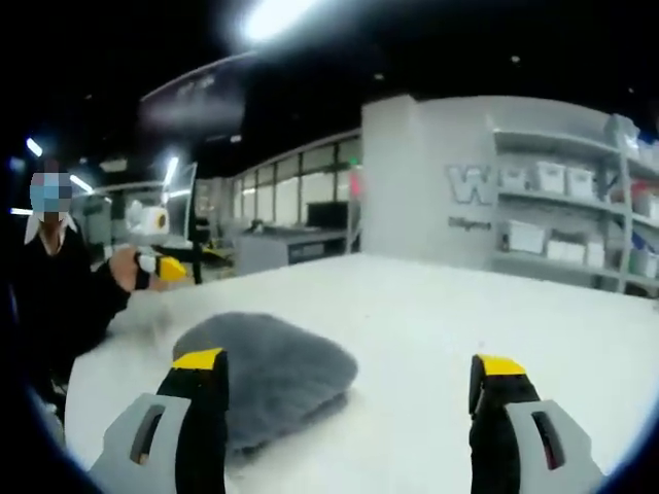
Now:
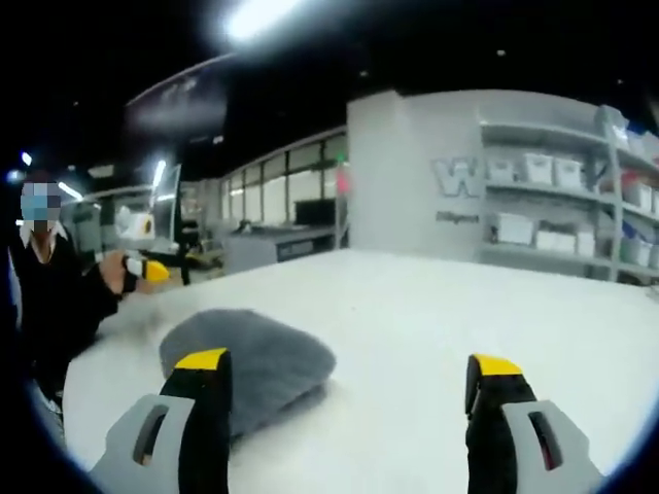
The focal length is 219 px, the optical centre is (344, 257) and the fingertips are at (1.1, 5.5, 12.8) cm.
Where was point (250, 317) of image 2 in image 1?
[269, 321]
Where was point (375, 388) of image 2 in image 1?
[393, 396]
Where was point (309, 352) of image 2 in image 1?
[331, 359]
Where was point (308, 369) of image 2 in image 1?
[329, 377]
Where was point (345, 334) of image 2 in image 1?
[360, 342]
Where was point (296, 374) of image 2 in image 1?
[316, 381]
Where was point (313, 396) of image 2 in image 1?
[335, 405]
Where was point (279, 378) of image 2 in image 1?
[300, 386]
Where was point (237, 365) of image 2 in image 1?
[254, 372]
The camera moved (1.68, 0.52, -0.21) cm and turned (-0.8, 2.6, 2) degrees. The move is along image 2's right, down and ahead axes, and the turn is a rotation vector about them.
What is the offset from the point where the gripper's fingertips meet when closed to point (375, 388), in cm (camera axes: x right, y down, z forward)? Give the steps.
Match in image 1: (393, 396)
Lens distortion: too large to triangulate
Estimated depth: about 21.8 cm
Right of the camera: about 3.6 cm
Down from the camera: about 15.2 cm
Offset = (right, down, depth) - fingertips = (3.6, 15.2, 21.8) - (1.1, 5.5, 12.8) = (2.5, 9.7, 9.0) cm
Between the fingers? no
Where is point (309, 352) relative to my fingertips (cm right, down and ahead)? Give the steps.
Match in image 1: (331, 359)
Lens distortion: too large to triangulate
Estimated depth: about 21.2 cm
Right of the camera: about -3.7 cm
Down from the camera: about 9.9 cm
Offset = (right, down, depth) - fingertips = (-3.7, 9.9, 21.2) - (1.1, 5.5, 12.8) = (-4.8, 4.4, 8.4) cm
Between the fingers? no
